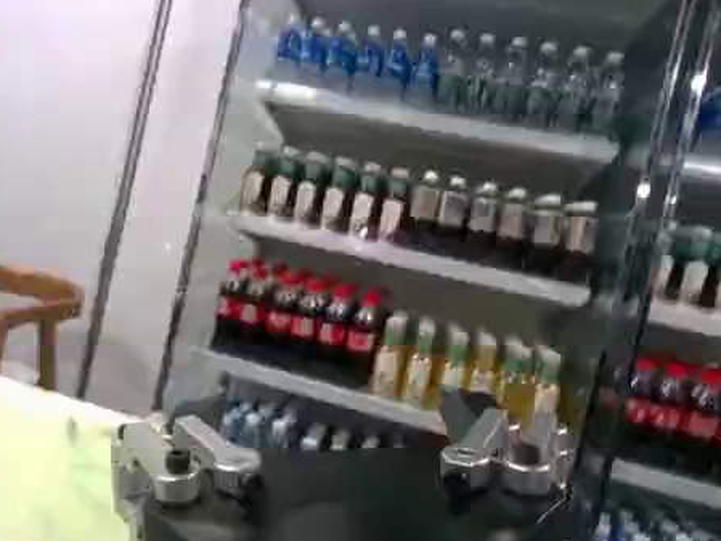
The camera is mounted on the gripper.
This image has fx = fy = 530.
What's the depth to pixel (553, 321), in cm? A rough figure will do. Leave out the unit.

153

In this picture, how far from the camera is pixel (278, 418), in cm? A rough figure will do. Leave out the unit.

136

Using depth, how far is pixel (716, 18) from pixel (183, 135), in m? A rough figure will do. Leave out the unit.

1.62

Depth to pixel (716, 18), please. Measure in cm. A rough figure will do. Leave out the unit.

113

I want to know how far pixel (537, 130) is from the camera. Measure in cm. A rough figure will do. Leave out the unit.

131

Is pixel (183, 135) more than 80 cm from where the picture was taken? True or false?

true

